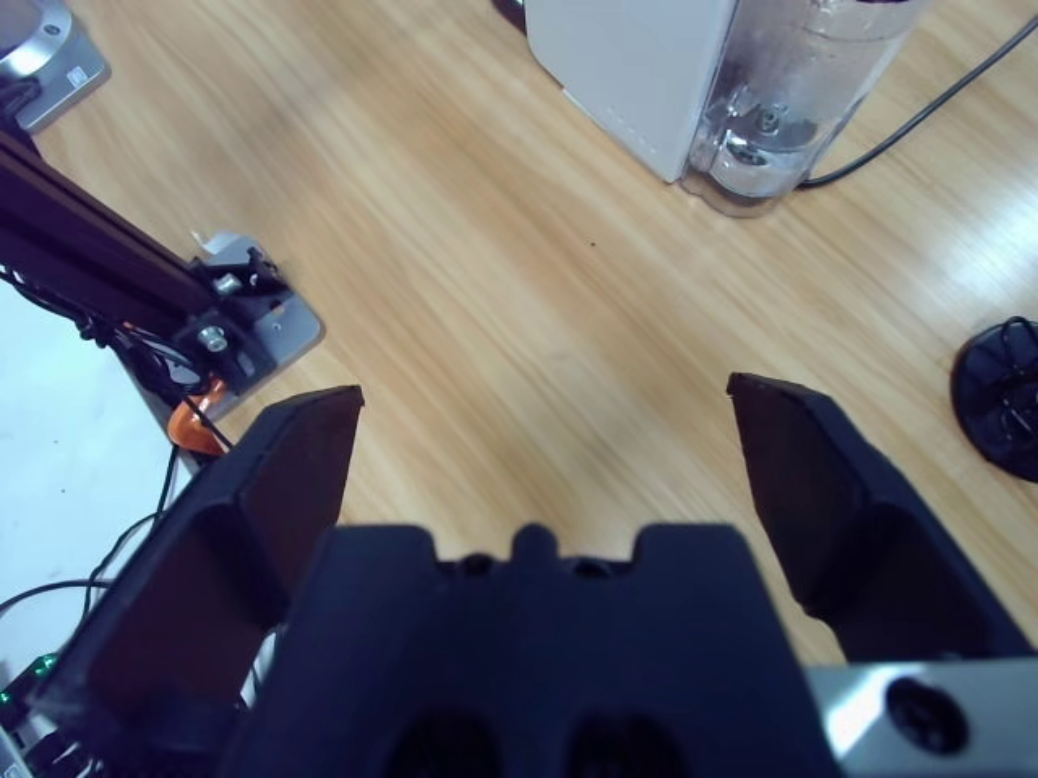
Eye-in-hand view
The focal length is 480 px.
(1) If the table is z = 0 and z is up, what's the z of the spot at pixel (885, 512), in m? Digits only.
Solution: 0.251
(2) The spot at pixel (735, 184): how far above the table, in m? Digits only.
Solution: 0.031
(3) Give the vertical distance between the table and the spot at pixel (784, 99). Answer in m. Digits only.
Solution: 0.102
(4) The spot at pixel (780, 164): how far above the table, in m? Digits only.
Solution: 0.054
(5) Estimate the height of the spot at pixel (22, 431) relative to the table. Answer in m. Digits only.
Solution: 0.000
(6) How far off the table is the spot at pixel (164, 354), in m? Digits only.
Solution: 0.045
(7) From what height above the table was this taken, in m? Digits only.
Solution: 0.327
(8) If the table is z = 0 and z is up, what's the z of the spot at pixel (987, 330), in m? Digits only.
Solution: 0.000
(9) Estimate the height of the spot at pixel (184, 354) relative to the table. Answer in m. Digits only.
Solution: 0.041
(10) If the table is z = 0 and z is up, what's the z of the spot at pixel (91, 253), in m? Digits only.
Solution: 0.121
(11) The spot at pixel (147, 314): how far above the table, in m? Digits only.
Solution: 0.067
